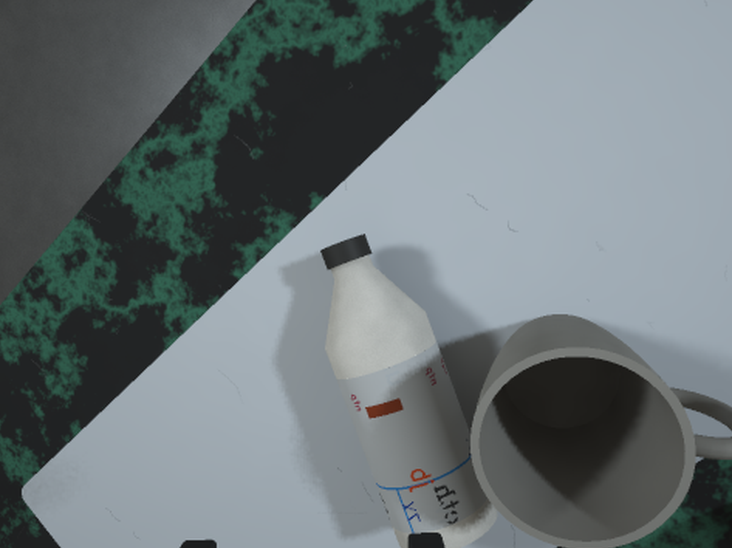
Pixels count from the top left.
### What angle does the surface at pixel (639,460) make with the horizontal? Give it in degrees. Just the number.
87

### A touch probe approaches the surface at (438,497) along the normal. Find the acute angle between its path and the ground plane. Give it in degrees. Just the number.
72

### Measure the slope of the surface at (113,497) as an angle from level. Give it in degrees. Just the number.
0

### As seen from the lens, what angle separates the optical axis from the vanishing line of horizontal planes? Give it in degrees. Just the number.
74

